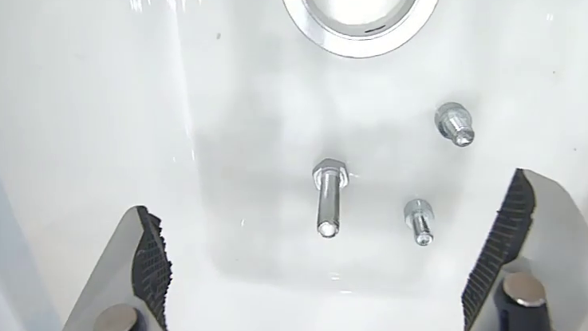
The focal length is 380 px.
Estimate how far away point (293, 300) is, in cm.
20.2
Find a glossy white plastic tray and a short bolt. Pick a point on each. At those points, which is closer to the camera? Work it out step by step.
Glossy white plastic tray: pixel (91, 24), depth ≈ 13.4 cm
Short bolt: pixel (417, 220), depth ≈ 15.9 cm
Depths: 13.4 < 15.9
Closer to the camera: glossy white plastic tray
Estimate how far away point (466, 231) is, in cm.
17.3
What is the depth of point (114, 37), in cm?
13.6
